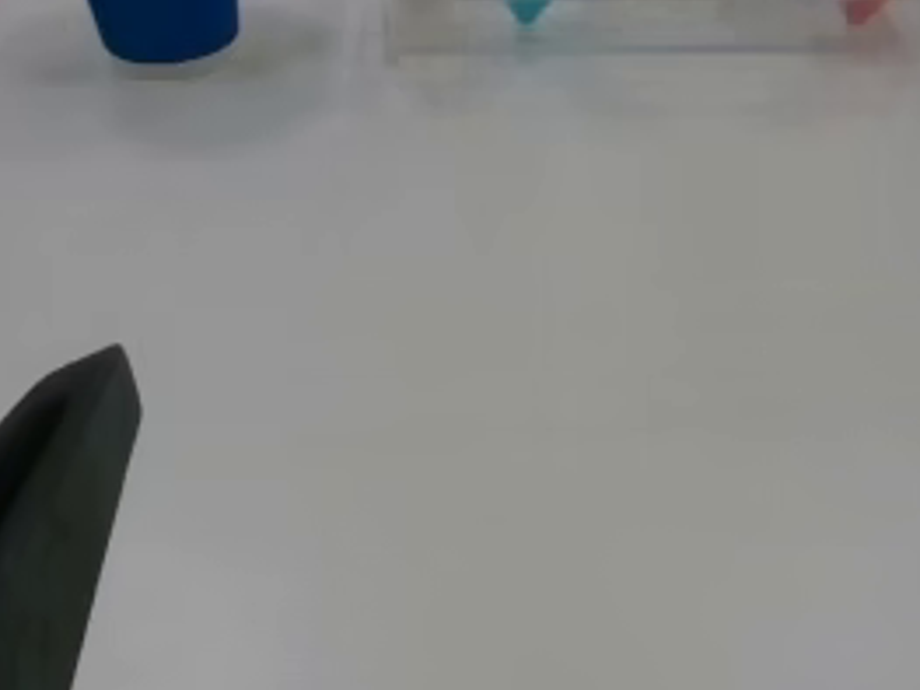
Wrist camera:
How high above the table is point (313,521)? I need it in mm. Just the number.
0
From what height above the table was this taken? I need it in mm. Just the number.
226
